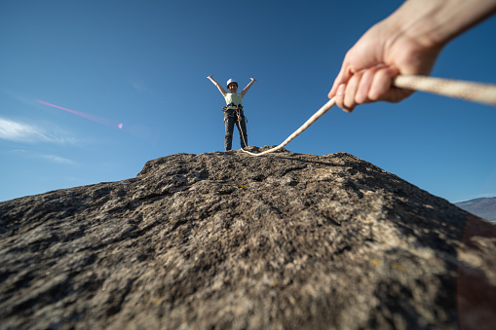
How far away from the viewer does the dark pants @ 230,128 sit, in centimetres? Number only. 489.4
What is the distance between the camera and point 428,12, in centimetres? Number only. 154.7
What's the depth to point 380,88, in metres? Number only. 1.758
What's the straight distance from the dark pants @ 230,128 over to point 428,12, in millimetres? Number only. 3731
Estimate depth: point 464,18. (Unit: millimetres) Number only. 1468
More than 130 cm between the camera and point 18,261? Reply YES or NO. YES
